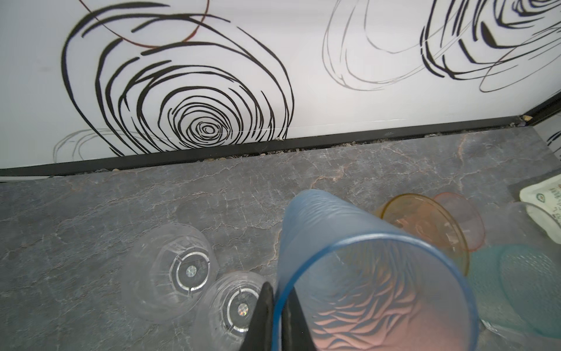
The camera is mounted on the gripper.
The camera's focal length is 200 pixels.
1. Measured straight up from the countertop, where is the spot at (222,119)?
34 mm.
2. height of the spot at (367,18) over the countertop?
177 mm.
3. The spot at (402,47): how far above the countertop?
145 mm.
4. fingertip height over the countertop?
202 mm.
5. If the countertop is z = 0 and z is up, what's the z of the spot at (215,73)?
114 mm.
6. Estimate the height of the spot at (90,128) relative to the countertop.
39 mm.
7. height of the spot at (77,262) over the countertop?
0 mm.
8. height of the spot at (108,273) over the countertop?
0 mm.
